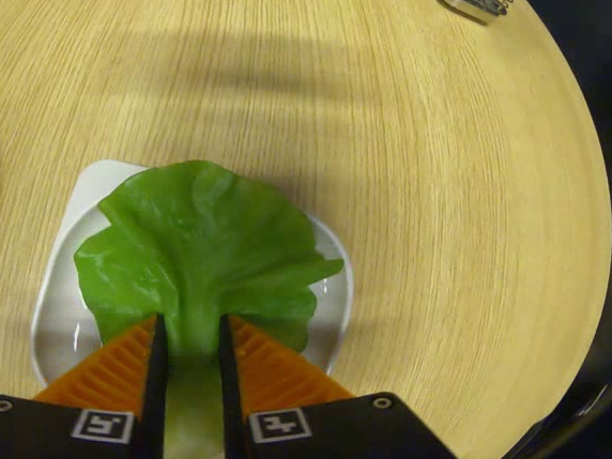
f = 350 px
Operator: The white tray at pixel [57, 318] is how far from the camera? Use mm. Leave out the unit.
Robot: 133
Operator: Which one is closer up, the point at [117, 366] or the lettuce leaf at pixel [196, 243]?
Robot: point at [117, 366]
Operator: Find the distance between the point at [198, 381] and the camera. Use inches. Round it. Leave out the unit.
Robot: 5
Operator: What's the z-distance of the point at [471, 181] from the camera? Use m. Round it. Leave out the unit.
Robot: 0.22
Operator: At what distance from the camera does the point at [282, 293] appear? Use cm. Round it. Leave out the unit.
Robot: 15
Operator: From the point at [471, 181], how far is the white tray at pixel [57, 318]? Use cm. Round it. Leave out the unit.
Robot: 26
